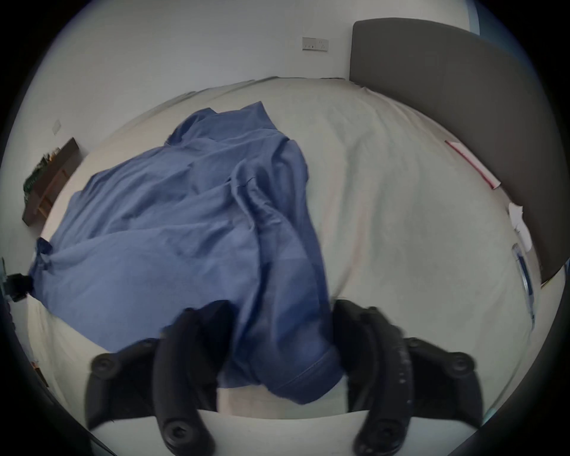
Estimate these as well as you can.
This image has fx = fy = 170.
camera range to the spot at (x=362, y=118) (millimeters): 300
direct distance the spot at (x=350, y=360)–the spot at (x=276, y=258) (millimeters): 89
the spot at (x=138, y=193) distance to camera (millimeters): 177
farther of the spot at (x=351, y=145) and the spot at (x=276, y=258): spot at (x=351, y=145)
distance from camera to the spot at (x=405, y=321) (millimeters): 91
the spot at (x=229, y=264) → the spot at (x=351, y=145) length (millimeters): 229
depth to the spot at (x=350, y=360) (millimeters): 69
